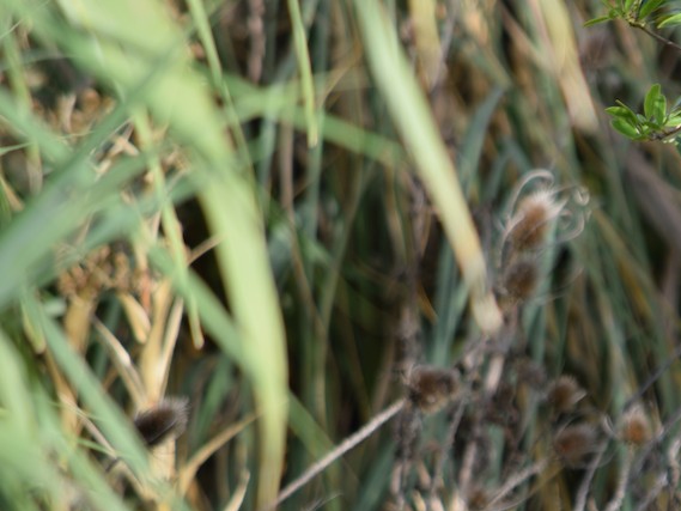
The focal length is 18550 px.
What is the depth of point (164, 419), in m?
15.045
